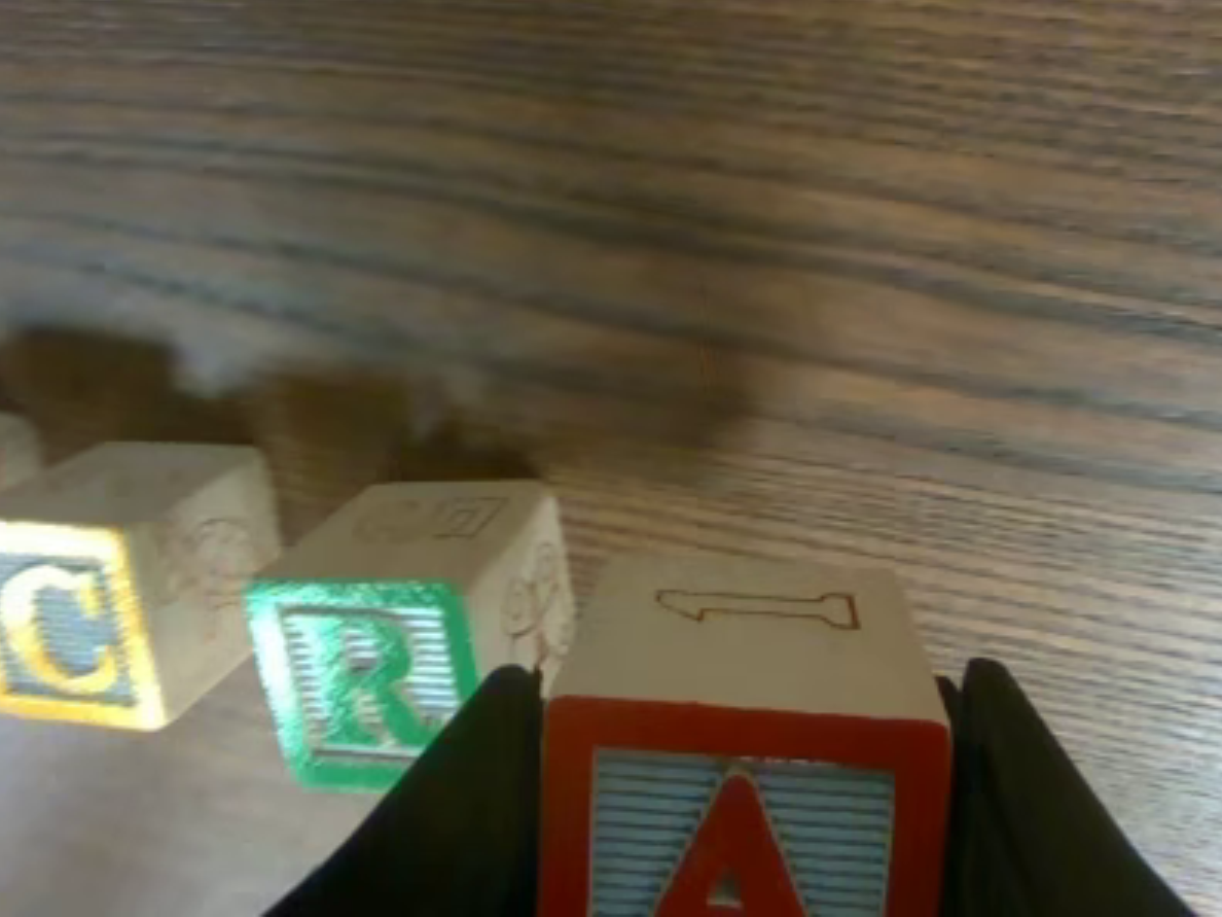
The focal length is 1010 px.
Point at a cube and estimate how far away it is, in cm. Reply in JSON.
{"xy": [421, 594], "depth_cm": 11.7}
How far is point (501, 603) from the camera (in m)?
0.12
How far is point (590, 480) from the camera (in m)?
0.14
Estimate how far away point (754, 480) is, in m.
0.14
